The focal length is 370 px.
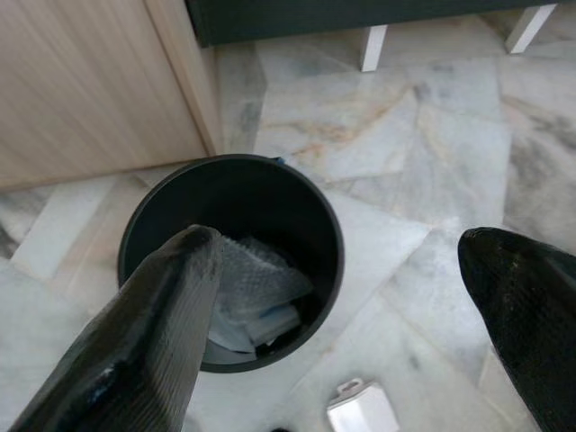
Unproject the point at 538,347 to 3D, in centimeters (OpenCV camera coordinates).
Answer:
(4.9, 2.6, 7.0)

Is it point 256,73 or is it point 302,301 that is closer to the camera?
point 302,301

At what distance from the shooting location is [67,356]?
58 millimetres

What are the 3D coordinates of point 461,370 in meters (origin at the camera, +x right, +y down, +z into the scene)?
(0.313, 0.281, 0.653)

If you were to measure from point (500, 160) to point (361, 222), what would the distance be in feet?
1.197

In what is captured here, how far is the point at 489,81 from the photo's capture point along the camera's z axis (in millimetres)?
907

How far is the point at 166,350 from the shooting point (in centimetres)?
6.4

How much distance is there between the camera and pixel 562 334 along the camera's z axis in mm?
64

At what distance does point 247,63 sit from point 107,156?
0.447 m

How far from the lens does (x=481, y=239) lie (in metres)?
0.088

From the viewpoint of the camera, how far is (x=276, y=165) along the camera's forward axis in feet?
1.671

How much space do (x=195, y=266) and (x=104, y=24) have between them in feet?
1.587

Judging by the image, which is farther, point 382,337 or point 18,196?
point 18,196

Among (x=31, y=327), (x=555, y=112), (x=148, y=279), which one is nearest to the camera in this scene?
(x=148, y=279)

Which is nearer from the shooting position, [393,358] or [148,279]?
[148,279]

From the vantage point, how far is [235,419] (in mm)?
630

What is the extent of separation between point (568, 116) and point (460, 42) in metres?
0.321

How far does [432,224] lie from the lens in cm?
76.8

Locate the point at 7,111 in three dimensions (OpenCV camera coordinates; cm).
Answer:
(-42.5, -15.7, 54.7)

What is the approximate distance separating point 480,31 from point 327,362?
0.932m

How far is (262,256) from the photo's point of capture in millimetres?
651

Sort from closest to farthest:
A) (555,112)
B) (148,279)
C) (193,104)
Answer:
(148,279), (193,104), (555,112)

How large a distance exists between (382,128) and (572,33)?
0.600 metres
